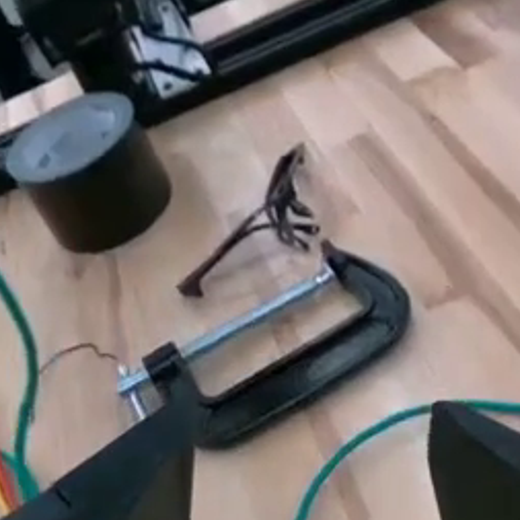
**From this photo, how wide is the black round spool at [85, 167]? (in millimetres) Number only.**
92

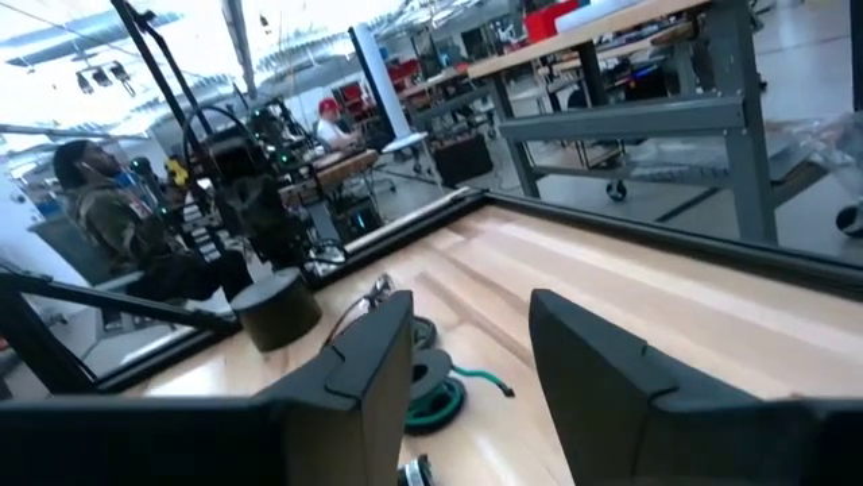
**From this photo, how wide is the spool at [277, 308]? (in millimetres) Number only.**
99

